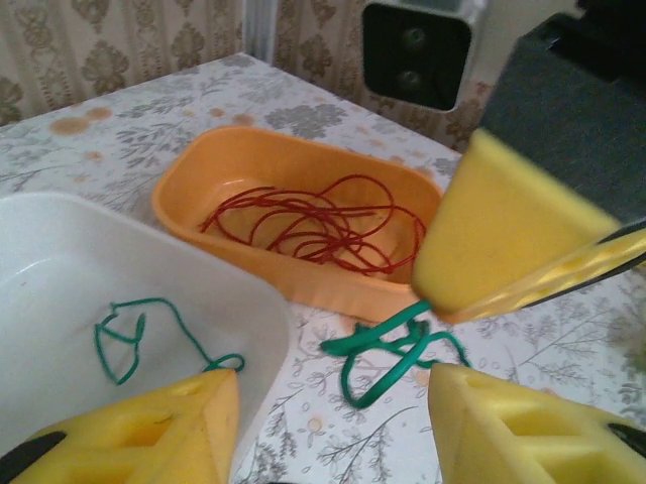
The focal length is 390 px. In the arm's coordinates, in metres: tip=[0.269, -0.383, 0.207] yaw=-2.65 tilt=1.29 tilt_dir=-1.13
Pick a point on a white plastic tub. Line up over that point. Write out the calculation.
White plastic tub: pixel (61, 262)
Going straight down, the gripper lands: below the picture
Offset right in the picture: about -0.191 m
Offset up in the picture: about 0.176 m
Picture right, in the arm's axes = (cos(yaw), sin(yaw)) = (cos(-2.65), sin(-2.65)) = (-0.882, -0.472)
Picture up, in the arm's axes = (-sin(yaw), cos(yaw)) = (0.472, -0.882)
Move = offset right * picture right + offset up * picture up = -0.191 * (-0.882, -0.472) + 0.176 * (0.472, -0.882) = (0.252, -0.065) m
Target = tip + move = (0.269, -0.383) + (0.252, -0.065) = (0.521, -0.448) m
Distance to move = sqrt(0.252^2 + (-0.065)^2) = 0.260 m
Already lined up (within 0.02 m)? 0.260 >= 0.02, so no
